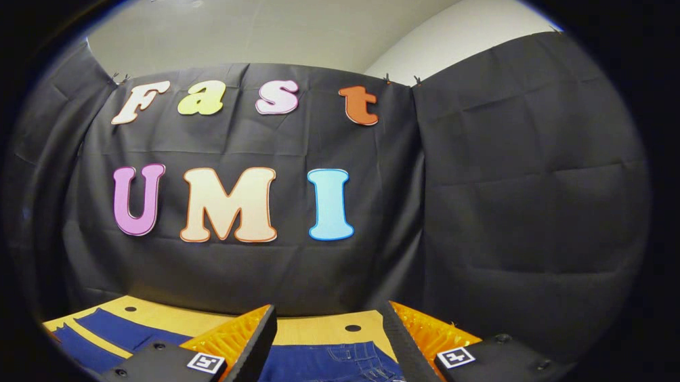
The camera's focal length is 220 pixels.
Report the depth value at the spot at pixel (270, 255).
628 millimeters
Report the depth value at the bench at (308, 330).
536 millimeters
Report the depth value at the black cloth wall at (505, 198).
585 millimeters
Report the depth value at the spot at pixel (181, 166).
582 millimeters
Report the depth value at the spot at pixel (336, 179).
749 millimeters
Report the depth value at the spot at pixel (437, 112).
854 millimeters
